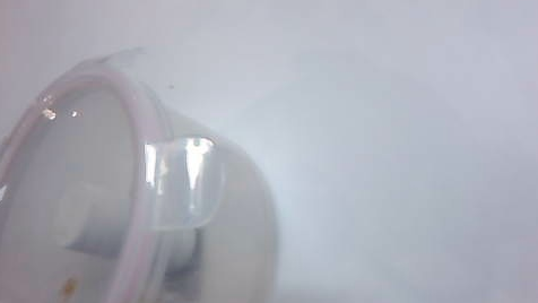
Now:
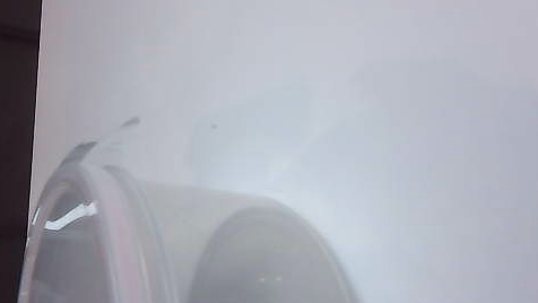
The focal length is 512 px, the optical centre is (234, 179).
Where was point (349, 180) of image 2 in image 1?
[278, 123]
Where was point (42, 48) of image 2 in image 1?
out of view
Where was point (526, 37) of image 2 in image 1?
[398, 43]
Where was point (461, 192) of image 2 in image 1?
[349, 127]
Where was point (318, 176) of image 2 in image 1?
[255, 122]
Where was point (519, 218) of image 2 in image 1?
[379, 139]
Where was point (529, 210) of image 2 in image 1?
[385, 135]
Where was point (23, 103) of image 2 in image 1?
out of view
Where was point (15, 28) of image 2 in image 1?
out of view
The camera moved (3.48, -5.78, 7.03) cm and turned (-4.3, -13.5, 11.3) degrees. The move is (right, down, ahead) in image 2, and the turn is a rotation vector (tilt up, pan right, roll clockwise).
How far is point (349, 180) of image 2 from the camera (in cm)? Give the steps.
Match in image 1: (278, 123)
Lens distortion: small
With the camera's turn undone = (278, 123) rotated by (4.3, 13.5, -11.3) degrees = (388, 60)
Parallax in y = 60 - 180 = -120 px
Pixels from centre = 60 - 179 = -119 px
Depth = (focal length * move down - pixels from centre * move ahead) / parallax = (512 * (-5.78) - (-119) * 7.03) / (-120) = (-2959.36 - (-836.57)) / (-120) = -2122.79 / (-120) = 17.7 cm
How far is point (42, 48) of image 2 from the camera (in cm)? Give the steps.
Match in image 1: out of view, so can't triangulate
Estimated depth ≈ 80.2 cm
